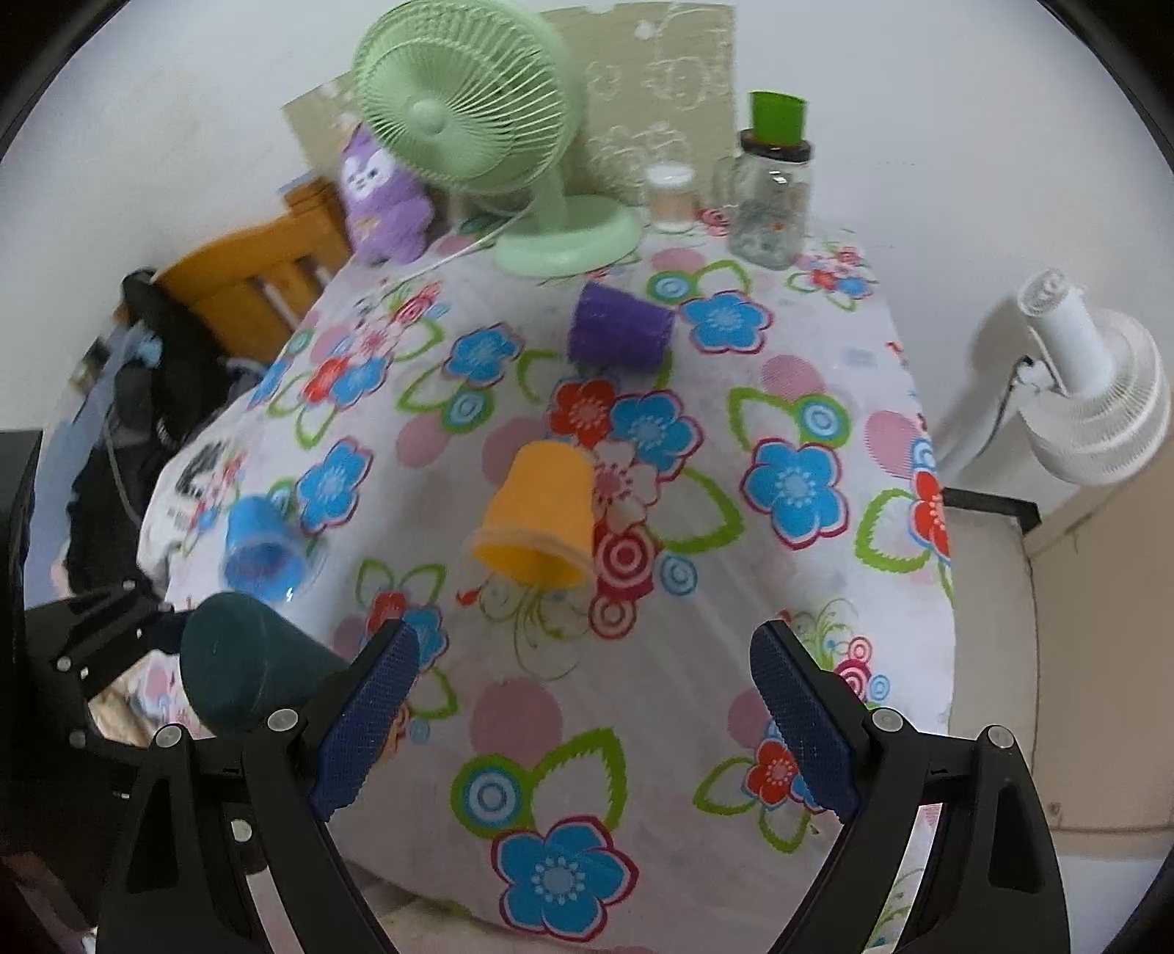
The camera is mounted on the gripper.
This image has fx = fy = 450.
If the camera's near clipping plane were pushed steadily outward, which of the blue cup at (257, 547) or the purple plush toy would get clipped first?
the blue cup
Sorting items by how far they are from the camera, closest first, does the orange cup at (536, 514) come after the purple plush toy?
no
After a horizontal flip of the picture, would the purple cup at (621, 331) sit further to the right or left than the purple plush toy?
left
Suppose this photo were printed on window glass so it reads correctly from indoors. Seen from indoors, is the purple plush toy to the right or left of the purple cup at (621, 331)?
left
